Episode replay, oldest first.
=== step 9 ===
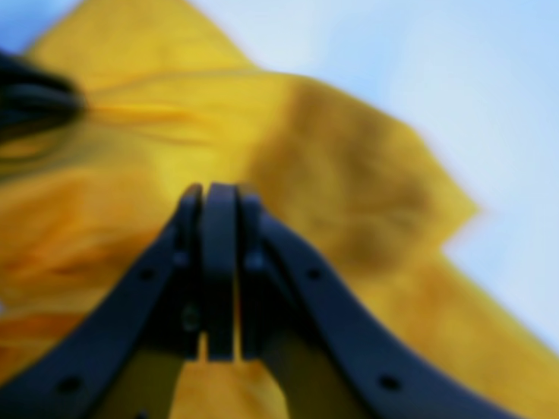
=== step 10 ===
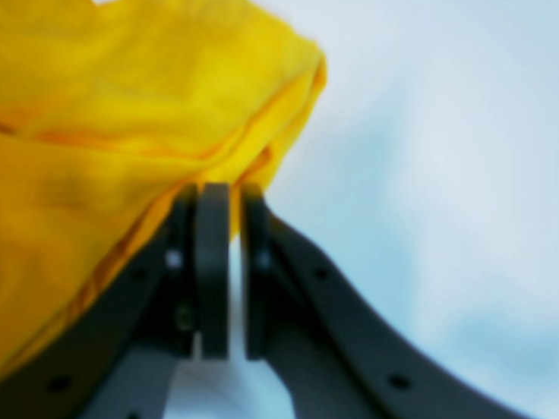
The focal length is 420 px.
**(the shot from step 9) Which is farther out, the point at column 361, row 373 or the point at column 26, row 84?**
point at column 26, row 84

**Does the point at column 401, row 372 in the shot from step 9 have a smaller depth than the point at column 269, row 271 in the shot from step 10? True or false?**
True.

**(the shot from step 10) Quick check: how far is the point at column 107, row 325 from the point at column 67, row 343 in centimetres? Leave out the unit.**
0.7

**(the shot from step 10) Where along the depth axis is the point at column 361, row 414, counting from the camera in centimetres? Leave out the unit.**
5.9

